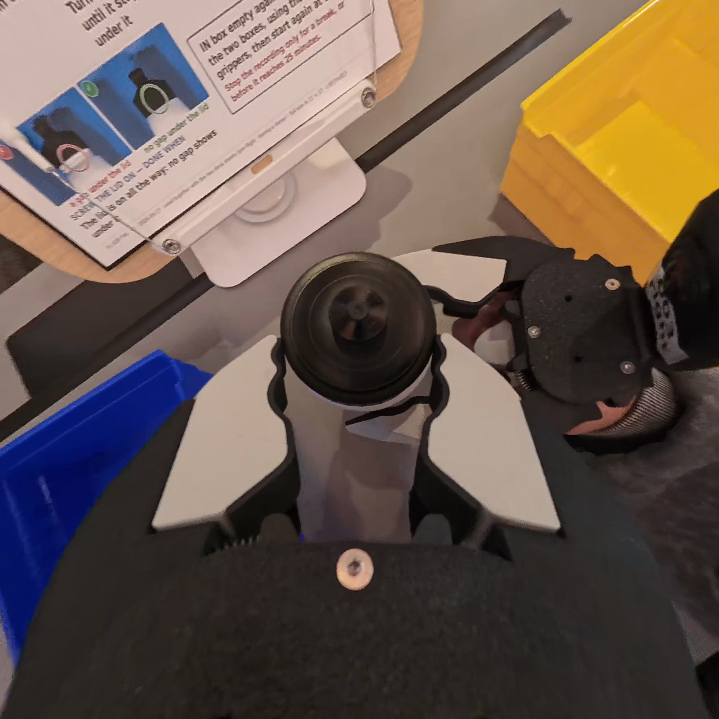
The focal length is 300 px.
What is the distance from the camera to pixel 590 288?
14.8cm

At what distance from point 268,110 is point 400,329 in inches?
8.43

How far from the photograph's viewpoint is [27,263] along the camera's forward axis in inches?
49.71

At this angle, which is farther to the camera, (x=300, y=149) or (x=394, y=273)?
(x=300, y=149)

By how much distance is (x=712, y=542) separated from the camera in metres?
0.246

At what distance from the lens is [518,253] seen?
161mm

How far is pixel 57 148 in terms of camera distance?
18.8cm

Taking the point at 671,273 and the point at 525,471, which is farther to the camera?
the point at 671,273

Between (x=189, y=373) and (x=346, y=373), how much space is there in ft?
0.732

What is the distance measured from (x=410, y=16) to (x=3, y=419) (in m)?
0.613

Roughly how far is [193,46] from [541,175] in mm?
285

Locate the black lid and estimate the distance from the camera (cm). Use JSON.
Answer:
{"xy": [356, 330], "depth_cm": 11.3}

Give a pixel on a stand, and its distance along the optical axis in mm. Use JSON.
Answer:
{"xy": [155, 97], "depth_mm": 193}

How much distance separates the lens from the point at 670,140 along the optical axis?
326mm

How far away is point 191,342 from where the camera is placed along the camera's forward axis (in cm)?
36.5

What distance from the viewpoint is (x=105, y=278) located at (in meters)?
0.241

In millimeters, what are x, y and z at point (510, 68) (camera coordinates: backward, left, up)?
(-364, -182, 351)

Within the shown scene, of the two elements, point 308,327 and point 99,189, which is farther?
point 99,189

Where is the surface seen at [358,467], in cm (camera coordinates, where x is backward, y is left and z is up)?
(-32.2, 0.1, -11.5)
